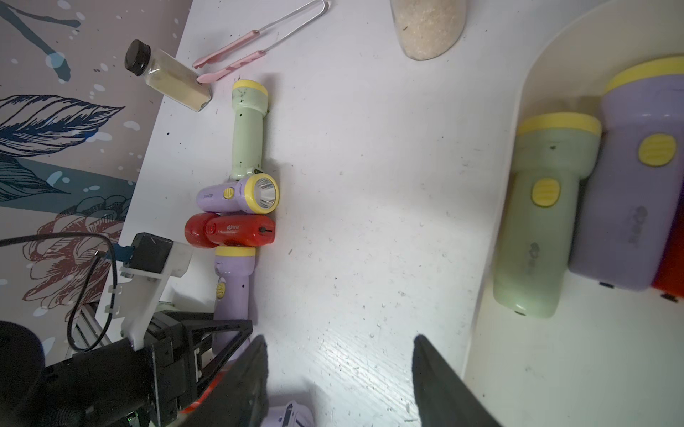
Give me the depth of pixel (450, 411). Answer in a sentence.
Pixel (450, 411) sits about 2.7 inches away.
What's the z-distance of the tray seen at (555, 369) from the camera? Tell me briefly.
Maybe 6.5 inches.
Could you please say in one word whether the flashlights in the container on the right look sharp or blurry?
Blurry
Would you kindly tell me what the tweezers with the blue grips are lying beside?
The tweezers' grips are actually pink, and they lie beside a small bottle with a dark cap.
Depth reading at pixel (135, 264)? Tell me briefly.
Around 8.3 inches.
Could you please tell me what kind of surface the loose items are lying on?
They are lying on a plain white tabletop.
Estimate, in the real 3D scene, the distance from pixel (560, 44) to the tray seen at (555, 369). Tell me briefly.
Best guess: 7.6 inches.
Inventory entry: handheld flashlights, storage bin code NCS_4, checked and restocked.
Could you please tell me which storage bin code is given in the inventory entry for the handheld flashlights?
The storage bin code given is NCS_4.
